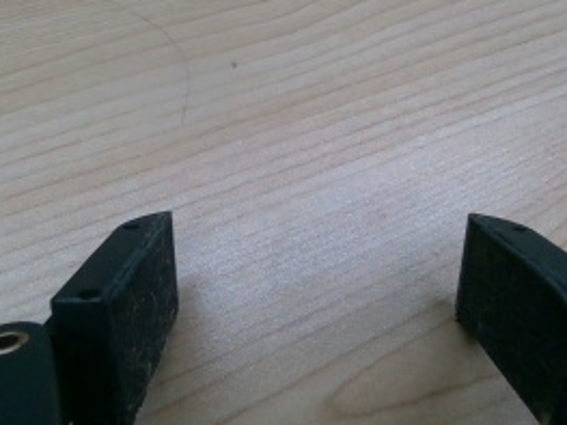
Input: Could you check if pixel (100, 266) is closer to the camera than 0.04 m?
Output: no
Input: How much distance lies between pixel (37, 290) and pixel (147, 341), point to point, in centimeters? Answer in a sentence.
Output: In the real scene, pixel (37, 290) and pixel (147, 341) are separated by 6.0 cm, point to point.
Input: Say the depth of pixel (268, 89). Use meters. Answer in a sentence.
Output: The camera sees pixel (268, 89) at a depth of 0.167 m.
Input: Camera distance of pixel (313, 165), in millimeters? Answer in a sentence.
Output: In camera coordinates, pixel (313, 165) has a depth of 152 mm.
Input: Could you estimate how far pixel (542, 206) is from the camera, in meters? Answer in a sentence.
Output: From the lens, pixel (542, 206) is about 0.149 m away.
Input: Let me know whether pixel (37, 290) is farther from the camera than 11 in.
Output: no
